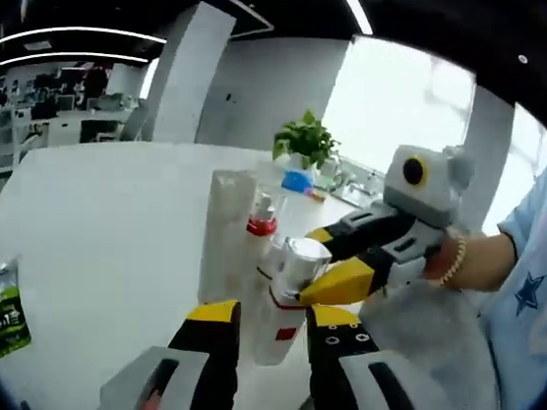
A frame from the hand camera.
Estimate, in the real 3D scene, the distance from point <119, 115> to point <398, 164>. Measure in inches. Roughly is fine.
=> Just about 110 in.
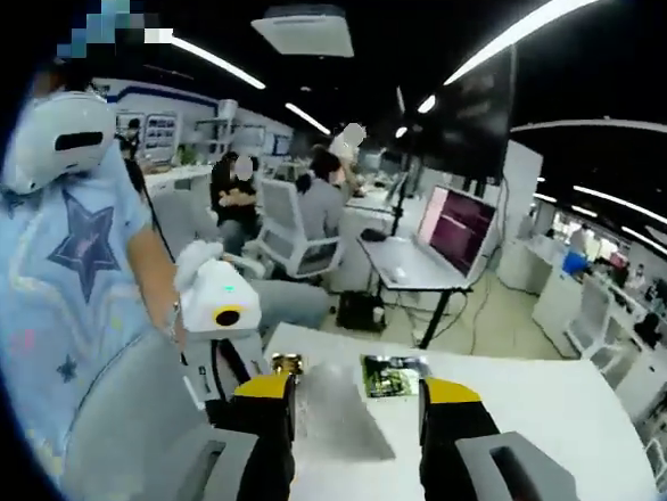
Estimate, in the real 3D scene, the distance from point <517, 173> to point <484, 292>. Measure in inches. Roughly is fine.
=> Just about 83 in.
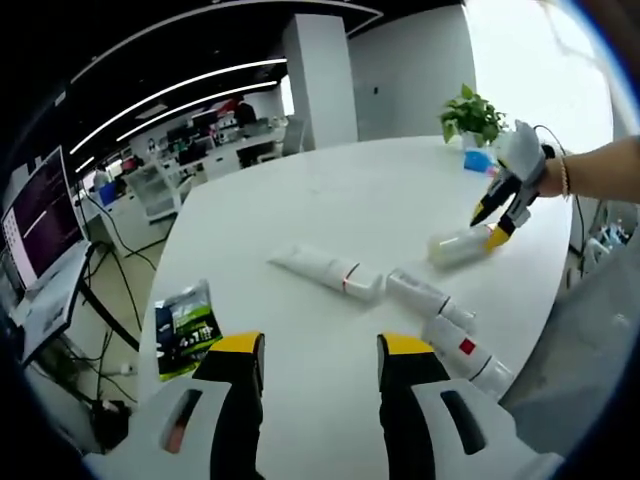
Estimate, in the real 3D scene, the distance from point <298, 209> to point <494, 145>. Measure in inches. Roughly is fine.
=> Just about 40 in.
